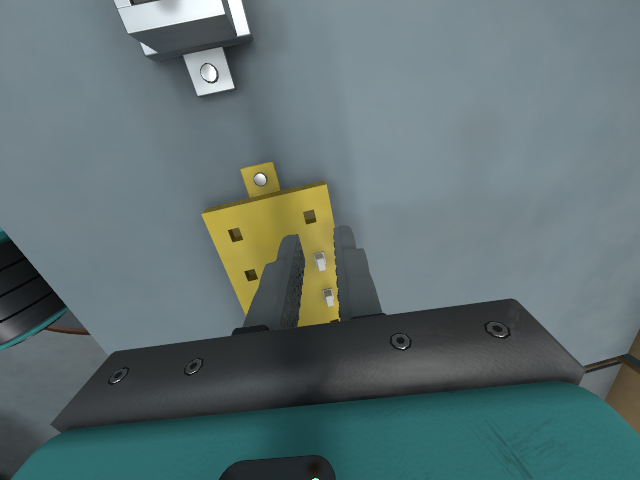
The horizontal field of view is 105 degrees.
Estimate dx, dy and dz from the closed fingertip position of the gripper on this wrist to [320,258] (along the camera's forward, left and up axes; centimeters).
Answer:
(3.5, -0.1, -1.1)

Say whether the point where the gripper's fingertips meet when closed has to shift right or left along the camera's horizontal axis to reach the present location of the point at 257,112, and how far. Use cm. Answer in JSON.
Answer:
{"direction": "left", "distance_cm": 4.1}

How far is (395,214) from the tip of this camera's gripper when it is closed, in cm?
8.8

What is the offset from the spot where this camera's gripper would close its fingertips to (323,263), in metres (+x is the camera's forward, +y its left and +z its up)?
(0.036, -0.003, -0.015)

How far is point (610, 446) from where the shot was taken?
0.113 feet

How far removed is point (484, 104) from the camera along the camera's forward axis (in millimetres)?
182

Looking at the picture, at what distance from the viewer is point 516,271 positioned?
254mm

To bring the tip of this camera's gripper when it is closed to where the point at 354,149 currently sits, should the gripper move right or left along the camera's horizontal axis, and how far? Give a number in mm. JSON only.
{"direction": "right", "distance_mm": 26}

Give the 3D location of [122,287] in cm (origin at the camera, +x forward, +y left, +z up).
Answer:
(20.0, 16.0, -3.8)

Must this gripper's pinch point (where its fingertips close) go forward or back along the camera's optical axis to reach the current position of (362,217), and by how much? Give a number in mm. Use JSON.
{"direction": "forward", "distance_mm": 52}

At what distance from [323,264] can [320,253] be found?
0.034ft

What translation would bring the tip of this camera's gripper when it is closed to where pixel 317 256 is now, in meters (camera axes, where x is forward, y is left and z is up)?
(0.038, 0.001, -0.010)

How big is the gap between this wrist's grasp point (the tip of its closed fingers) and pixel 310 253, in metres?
0.04

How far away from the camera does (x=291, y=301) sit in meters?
0.11

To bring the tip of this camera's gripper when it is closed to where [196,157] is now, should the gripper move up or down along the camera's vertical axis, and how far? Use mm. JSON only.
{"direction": "up", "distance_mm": 59}

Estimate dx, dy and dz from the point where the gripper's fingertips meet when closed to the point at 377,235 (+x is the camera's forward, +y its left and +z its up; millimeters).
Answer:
(61, -50, 7)

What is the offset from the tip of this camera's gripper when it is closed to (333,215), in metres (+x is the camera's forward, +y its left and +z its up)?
(0.048, -0.012, 0.023)

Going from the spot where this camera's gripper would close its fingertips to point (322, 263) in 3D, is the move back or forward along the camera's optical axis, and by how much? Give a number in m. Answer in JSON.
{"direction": "forward", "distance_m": 0.036}
